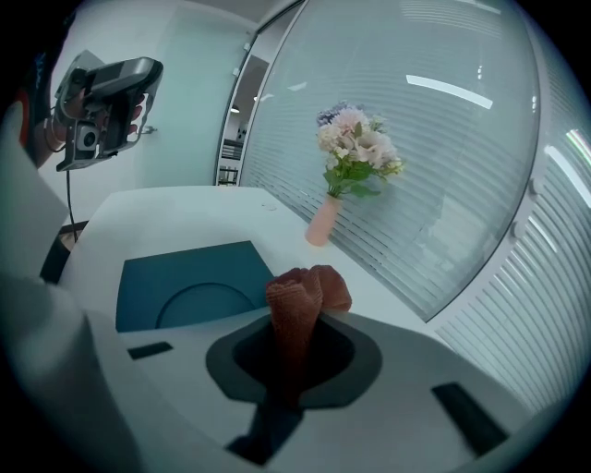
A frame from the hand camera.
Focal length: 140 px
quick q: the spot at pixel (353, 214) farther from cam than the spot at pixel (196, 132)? no
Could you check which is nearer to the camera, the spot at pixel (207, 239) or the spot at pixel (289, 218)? the spot at pixel (207, 239)
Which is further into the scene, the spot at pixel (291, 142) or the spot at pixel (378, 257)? the spot at pixel (291, 142)
